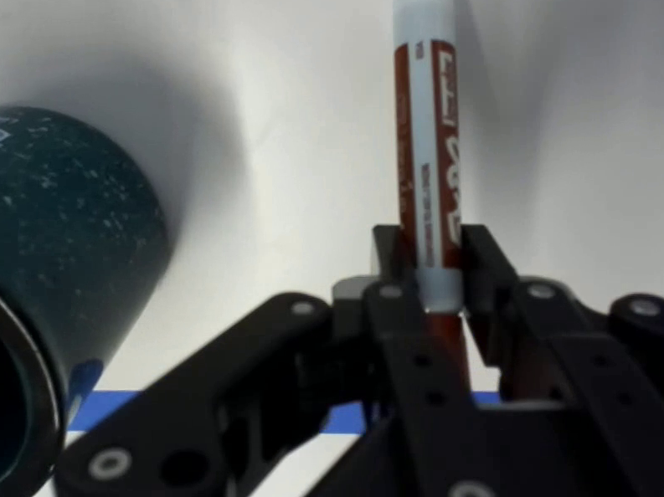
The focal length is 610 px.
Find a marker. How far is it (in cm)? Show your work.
Position in the image: (425, 35)
Opposite edges: (399, 182), (459, 180)
Apparent span = √((459 - 399)² + (182 - 180)²) = 60 px
True span ≈ 1.7 cm
Depth = focal length × true span / apparent span = 610 × 1.7 / 60 = 17.3 cm
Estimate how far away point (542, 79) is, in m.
0.194
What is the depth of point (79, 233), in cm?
18.0
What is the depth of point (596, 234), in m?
0.213
